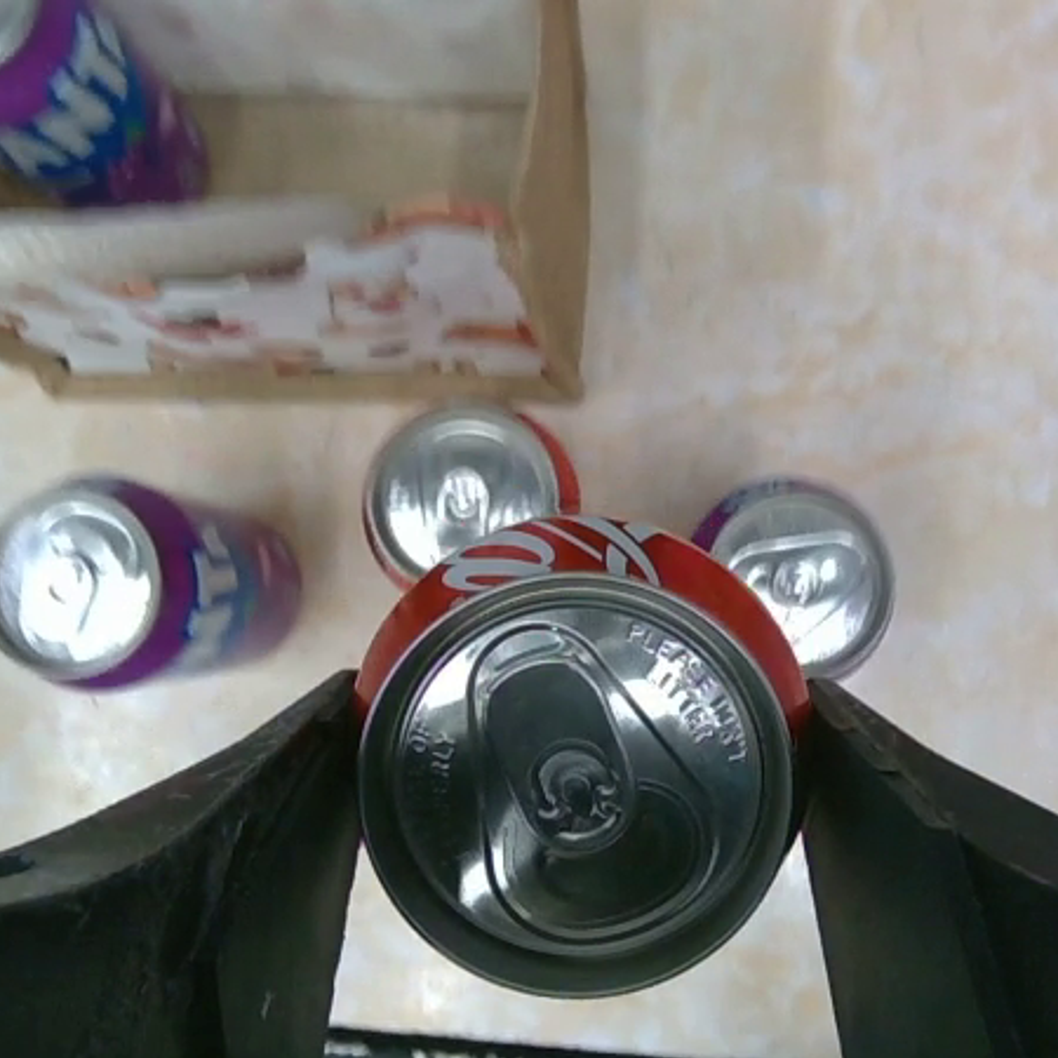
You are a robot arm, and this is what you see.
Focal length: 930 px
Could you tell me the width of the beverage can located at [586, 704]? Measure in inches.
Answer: roughly 2.1 inches
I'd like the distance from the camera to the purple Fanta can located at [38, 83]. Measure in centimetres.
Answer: Approximately 27.6 centimetres.
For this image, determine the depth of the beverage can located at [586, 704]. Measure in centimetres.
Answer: 11.3 centimetres from the camera.
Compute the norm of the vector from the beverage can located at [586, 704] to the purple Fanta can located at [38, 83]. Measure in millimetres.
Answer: It's about 288 millimetres.
